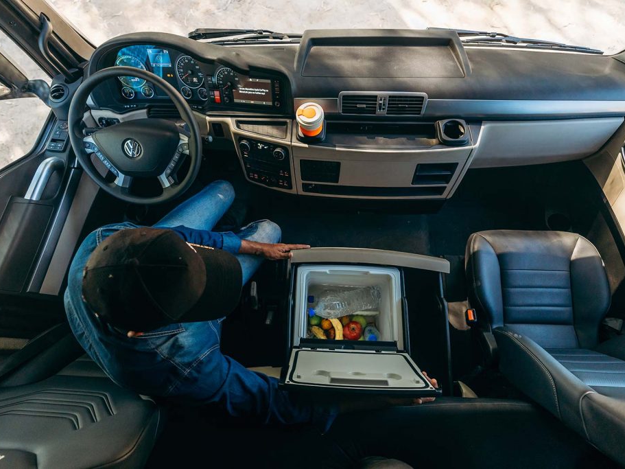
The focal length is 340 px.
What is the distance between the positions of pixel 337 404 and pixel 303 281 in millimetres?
552

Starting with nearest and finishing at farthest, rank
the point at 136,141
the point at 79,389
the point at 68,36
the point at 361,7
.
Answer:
the point at 79,389 < the point at 136,141 < the point at 68,36 < the point at 361,7

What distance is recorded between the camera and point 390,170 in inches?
68.0

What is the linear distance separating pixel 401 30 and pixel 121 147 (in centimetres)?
137

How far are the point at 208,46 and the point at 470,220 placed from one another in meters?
1.98

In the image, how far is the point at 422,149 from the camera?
159 centimetres

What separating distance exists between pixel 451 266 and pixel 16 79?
2.55 metres

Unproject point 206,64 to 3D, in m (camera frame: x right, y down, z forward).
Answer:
(-0.47, -0.75, 1.47)

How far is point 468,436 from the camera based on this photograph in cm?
122

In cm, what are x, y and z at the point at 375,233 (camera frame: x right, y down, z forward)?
(43, -1, 228)

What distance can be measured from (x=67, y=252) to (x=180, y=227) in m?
0.82

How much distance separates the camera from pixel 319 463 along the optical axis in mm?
1232

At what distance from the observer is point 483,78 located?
1.54m

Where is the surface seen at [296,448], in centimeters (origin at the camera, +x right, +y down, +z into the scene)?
(-6, 80, 126)

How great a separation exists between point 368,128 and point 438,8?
7.11 ft

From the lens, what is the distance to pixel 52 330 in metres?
1.48

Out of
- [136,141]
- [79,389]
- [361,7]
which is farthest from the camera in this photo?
[361,7]

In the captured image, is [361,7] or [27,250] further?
[361,7]

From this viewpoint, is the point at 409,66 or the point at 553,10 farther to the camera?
the point at 553,10

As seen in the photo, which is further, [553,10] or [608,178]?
[553,10]

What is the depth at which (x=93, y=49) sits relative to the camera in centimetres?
187

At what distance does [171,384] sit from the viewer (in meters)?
1.10

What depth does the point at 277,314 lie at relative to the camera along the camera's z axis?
1896 mm
